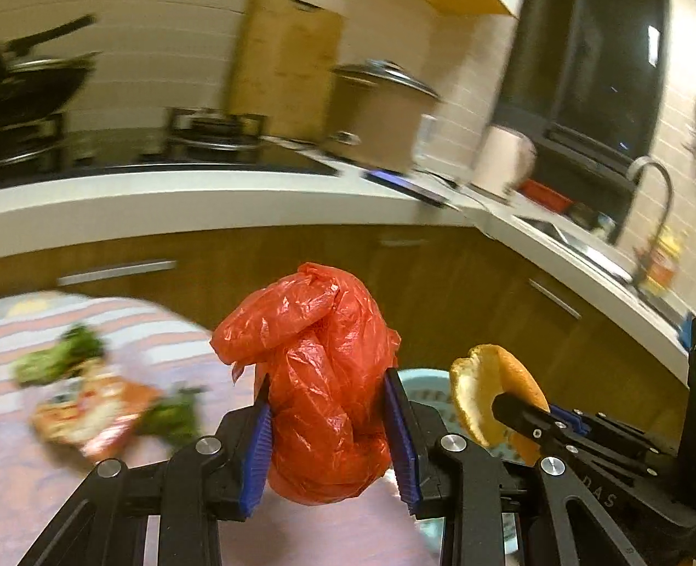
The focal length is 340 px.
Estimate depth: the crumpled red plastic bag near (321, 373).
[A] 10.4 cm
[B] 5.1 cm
A
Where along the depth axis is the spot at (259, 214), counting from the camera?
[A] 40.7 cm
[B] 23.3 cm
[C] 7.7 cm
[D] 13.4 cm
A
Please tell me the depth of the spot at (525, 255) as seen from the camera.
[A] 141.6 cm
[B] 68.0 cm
B
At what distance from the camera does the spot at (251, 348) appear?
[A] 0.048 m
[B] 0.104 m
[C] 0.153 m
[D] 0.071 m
B
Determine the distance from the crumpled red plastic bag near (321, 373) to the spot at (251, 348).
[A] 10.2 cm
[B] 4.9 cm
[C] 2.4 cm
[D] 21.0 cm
C
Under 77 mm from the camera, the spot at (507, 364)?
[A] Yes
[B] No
B
